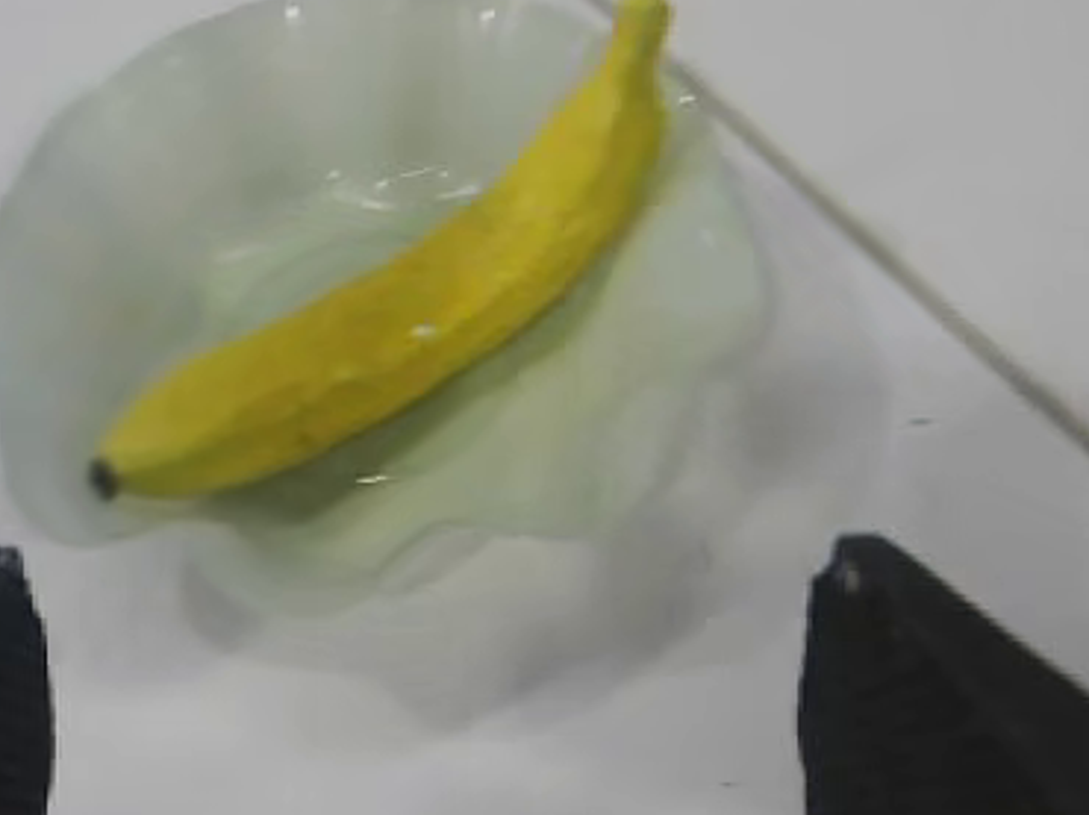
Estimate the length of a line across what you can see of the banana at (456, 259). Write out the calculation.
Actual size ≈ 18.5 cm
Opposite edges: (163, 499), (660, 93)
Size in the image = √((660 - 163)² + (499 - 93)²) = 642 px
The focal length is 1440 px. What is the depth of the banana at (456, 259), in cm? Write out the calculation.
Distance from the camera = focal length × actual size / size in the image = 1440 × 18.5 / 642 = 41.5 cm
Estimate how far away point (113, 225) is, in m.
0.457
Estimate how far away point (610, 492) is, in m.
0.413
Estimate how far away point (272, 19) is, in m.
0.477
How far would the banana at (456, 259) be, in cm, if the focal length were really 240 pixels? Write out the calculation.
Distance from the camera = focal length × actual size / size in the image = 240 × 18.5 / 642 = 6.9 cm
